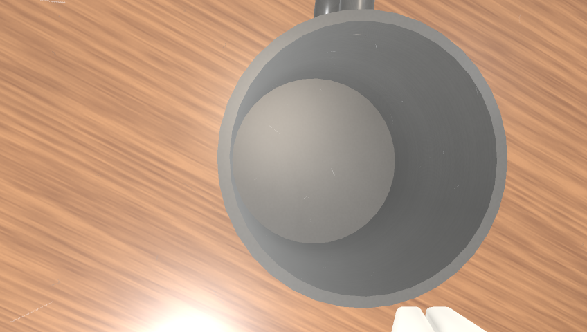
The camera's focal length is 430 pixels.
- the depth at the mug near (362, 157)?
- ~18.7 cm
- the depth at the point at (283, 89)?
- ~18.2 cm
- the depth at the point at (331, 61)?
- ~15.4 cm
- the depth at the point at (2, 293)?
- ~17.2 cm
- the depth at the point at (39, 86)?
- ~17.3 cm
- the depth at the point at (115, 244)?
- ~17.7 cm
